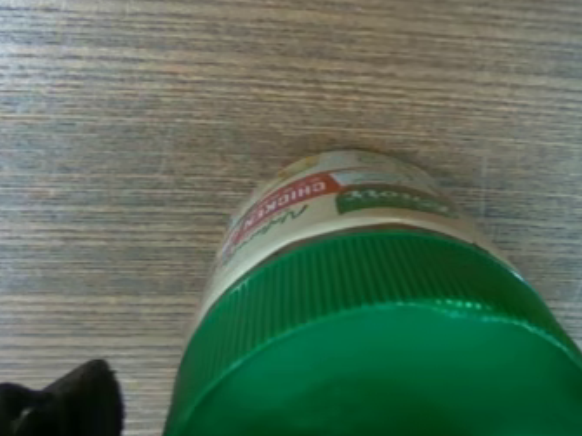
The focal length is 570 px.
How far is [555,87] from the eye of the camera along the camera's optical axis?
140 mm

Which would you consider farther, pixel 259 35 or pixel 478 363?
pixel 259 35

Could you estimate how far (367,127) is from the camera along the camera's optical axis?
144 mm

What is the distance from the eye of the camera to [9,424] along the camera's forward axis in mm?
76

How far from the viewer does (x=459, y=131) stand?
0.144 m

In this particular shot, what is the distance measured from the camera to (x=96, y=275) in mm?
158

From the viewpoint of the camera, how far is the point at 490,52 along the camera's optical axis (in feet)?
0.450

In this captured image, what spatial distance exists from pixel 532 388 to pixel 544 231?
94mm

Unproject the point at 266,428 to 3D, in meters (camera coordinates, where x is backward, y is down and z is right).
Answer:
(-0.073, 0.026, -0.003)

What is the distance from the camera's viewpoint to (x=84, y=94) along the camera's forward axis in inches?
5.63

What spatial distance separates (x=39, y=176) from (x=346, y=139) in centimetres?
7.8

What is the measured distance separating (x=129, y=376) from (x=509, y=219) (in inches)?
4.56

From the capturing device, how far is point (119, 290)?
160mm

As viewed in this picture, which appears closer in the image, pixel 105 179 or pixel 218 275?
pixel 218 275

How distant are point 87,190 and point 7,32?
0.135ft

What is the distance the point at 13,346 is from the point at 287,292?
0.117m

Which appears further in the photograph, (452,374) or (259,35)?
(259,35)

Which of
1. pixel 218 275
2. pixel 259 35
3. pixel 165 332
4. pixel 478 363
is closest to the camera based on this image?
pixel 478 363

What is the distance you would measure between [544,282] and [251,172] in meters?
0.089

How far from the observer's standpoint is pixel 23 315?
16.2 cm

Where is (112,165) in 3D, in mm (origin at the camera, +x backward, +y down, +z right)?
(-148, -13, -45)

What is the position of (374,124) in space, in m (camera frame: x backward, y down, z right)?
(-0.144, -0.024, 0.022)

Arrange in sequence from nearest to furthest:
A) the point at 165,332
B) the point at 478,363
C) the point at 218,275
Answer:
the point at 478,363, the point at 218,275, the point at 165,332
